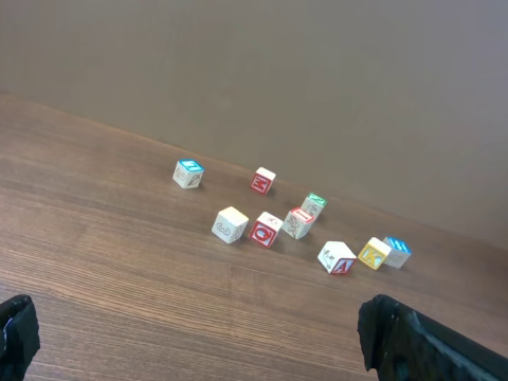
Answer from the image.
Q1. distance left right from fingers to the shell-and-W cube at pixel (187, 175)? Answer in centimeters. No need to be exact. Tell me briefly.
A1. About 3 centimetres left, I think.

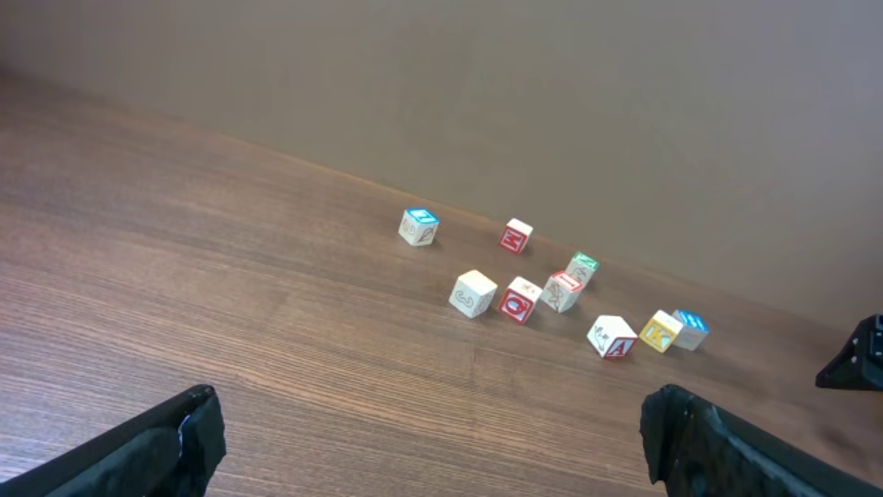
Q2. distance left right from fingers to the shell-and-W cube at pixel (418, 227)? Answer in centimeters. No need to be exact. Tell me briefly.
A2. About 3 centimetres left, I think.

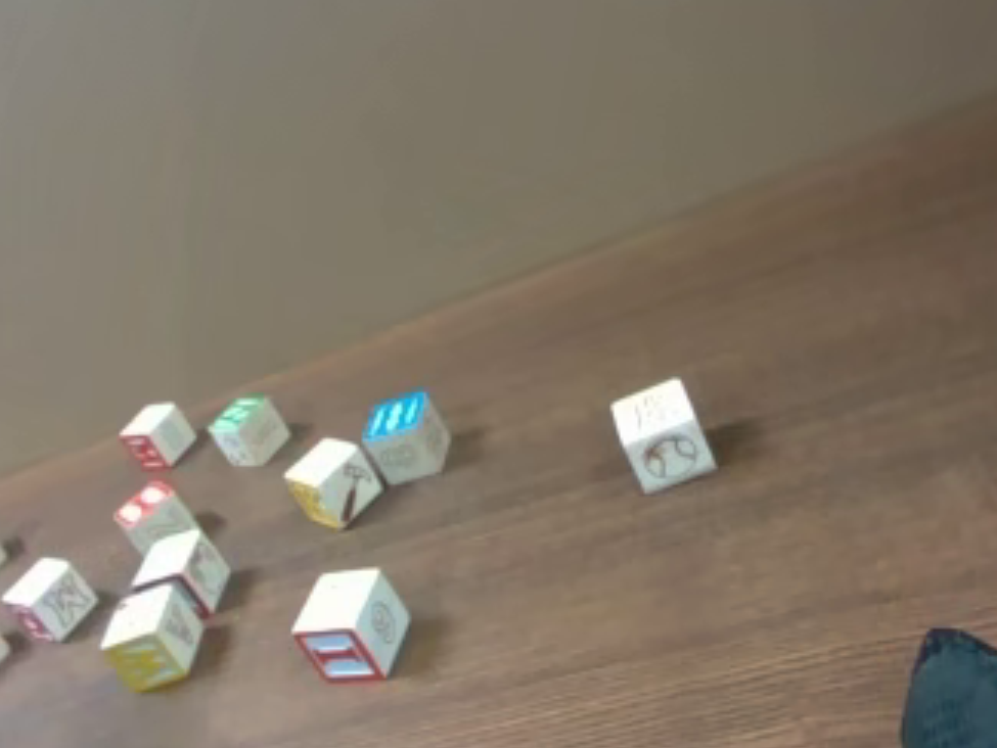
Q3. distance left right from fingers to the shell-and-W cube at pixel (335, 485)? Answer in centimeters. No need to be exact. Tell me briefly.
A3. About 5 centimetres left, I think.

